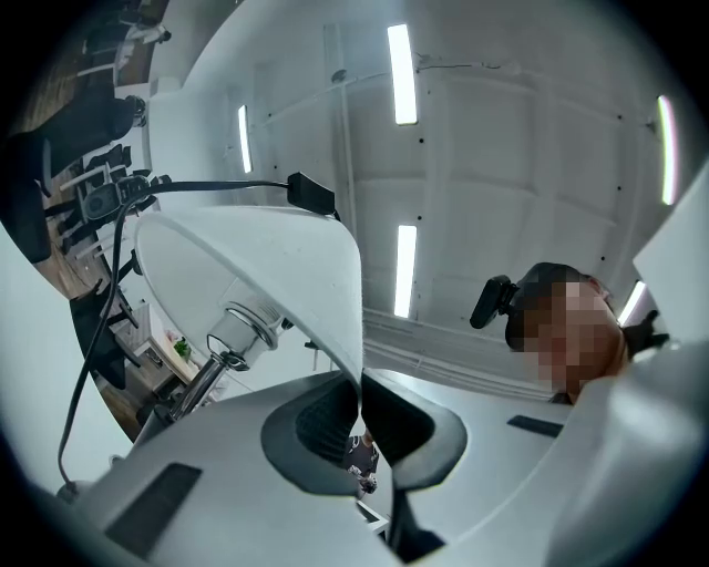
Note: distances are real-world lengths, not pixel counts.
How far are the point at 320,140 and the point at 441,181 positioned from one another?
1924 mm

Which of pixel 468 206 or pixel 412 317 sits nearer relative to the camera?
pixel 468 206

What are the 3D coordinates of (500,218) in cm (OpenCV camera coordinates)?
(189.4, -89.0, 174.2)

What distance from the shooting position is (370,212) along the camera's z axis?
97.57 inches

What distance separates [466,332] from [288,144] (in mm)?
4449

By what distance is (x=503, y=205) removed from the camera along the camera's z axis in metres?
1.653

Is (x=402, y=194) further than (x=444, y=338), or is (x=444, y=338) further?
(x=444, y=338)

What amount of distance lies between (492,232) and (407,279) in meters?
1.423

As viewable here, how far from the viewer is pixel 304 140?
86.43 inches

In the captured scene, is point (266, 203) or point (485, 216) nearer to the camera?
point (485, 216)

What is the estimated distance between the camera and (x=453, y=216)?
6.630 feet

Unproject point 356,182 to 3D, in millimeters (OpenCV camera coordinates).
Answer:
(-23, -1584, 2323)

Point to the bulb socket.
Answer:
(249, 327)

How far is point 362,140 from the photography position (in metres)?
1.963

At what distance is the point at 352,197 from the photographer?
89.66 inches

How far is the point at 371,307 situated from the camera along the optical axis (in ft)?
11.147

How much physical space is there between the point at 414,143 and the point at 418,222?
3.577ft

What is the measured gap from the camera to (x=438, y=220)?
2.140 m
